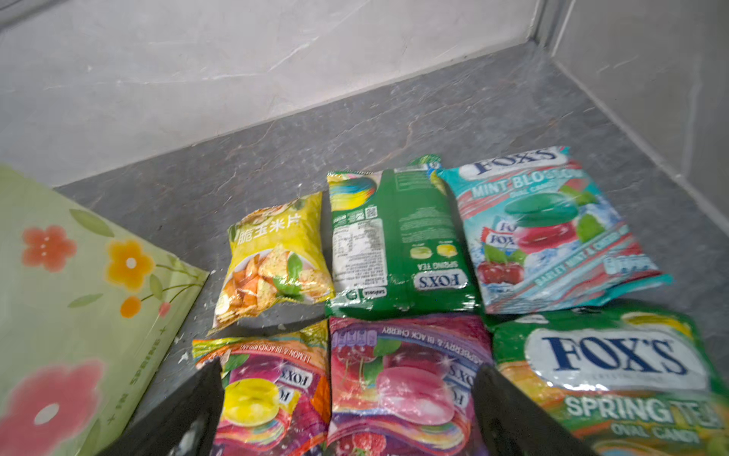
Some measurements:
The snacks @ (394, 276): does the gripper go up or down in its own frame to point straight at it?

Down

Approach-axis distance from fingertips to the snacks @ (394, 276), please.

About 123 millimetres

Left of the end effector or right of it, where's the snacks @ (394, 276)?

Right

